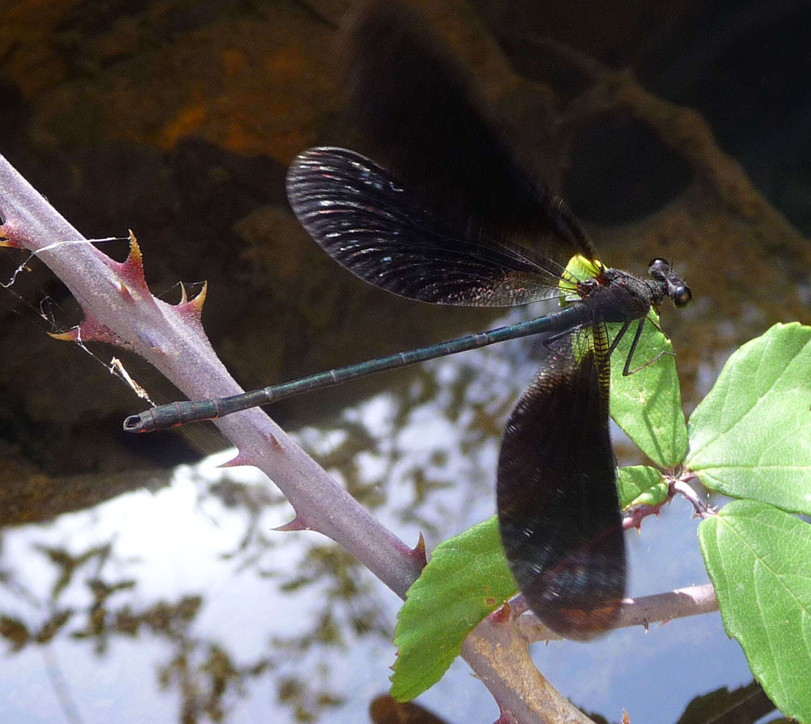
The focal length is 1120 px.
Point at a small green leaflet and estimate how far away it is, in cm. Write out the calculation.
Position in the image: (448, 606)
Edge pixels: (394, 697), (496, 521)
Size in pixels = √((496 - 394)² + (697 - 521)²) = 203 px
True size ≈ 1.7 cm
Depth = focal length × true size / size in pixels = 1120 × 1.7 / 203 = 9.4 cm
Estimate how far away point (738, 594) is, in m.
0.095
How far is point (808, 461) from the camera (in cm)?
10.0
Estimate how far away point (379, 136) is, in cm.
11.3
